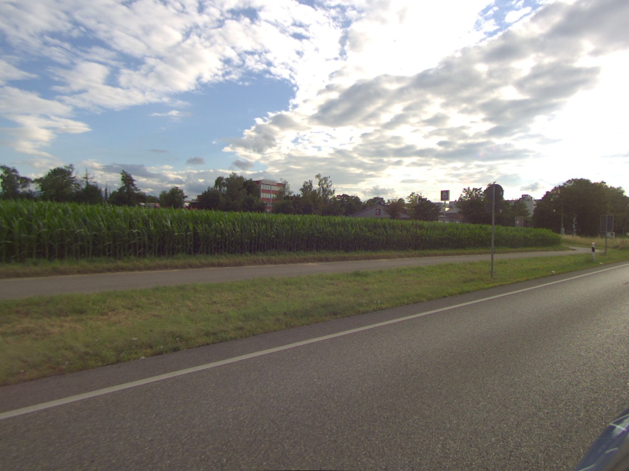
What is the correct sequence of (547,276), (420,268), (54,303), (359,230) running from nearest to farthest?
1. (54,303)
2. (547,276)
3. (420,268)
4. (359,230)

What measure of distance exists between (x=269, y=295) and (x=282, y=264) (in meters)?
6.18

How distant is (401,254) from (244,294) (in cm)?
1393

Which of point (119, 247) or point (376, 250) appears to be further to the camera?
point (376, 250)

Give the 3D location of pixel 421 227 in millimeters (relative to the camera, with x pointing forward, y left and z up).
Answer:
(25816, -7037, 546)

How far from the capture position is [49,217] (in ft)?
39.7

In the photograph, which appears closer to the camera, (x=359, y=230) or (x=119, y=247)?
(x=119, y=247)

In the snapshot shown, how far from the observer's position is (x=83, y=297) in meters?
7.92

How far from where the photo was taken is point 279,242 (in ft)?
57.3

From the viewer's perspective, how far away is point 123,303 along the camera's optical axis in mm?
8145

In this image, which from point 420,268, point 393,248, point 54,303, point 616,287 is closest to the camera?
point 54,303

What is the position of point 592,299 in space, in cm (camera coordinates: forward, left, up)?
(892, -627, -140)

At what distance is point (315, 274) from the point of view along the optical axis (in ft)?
41.8

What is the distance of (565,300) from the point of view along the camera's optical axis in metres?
8.72

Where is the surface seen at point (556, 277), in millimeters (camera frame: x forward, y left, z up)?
(13347, -8187, -1360)

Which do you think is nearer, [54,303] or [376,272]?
[54,303]

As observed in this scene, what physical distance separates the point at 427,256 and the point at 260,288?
1505cm

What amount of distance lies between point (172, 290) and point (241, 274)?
3.49 metres

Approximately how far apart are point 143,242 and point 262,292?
6.12 m

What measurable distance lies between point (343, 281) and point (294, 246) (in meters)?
6.44

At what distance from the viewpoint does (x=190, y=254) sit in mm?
15507

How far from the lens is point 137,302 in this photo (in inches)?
325

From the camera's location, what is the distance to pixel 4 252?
38.3 feet
